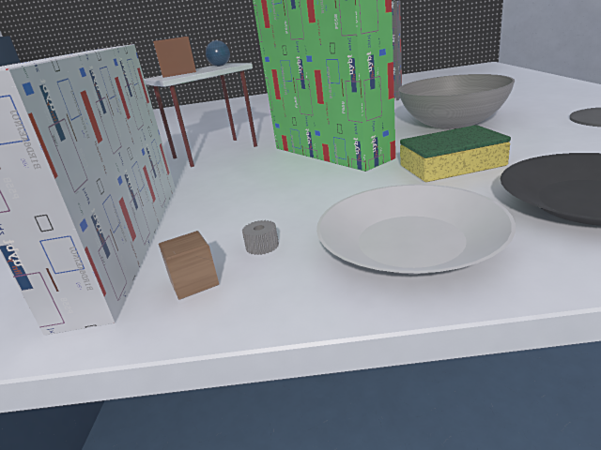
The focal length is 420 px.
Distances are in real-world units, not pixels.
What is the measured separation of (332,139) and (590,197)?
309 millimetres

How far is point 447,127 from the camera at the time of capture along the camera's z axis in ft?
2.218

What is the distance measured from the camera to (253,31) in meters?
1.172

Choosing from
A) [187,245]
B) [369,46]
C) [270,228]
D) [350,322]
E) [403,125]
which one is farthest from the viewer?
[403,125]

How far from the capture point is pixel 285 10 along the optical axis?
55.9cm

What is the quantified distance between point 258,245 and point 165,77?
1.313ft

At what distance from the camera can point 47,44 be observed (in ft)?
3.840

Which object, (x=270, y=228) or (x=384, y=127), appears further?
(x=384, y=127)

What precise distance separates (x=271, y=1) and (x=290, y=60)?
8.1 cm

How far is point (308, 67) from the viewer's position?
1.857ft

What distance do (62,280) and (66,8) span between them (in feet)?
3.722

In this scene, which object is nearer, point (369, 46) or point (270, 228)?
point (270, 228)

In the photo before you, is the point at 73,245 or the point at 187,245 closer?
the point at 73,245

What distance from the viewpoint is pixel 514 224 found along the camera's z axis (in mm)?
338

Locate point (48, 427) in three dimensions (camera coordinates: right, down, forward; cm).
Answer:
(-66.7, 53.8, 110.8)

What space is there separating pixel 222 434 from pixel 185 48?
105.8 centimetres

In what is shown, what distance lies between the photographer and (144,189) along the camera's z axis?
45.5 cm

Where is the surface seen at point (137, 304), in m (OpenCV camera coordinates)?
(-0.135, 0.066, 0.348)

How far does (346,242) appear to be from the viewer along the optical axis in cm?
37.6

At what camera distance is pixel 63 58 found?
315 millimetres

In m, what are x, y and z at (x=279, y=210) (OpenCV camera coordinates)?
(-0.024, -0.017, 0.480)

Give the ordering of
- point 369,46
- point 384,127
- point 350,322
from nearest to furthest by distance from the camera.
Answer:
point 350,322 < point 369,46 < point 384,127

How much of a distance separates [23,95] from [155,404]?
4.321 ft
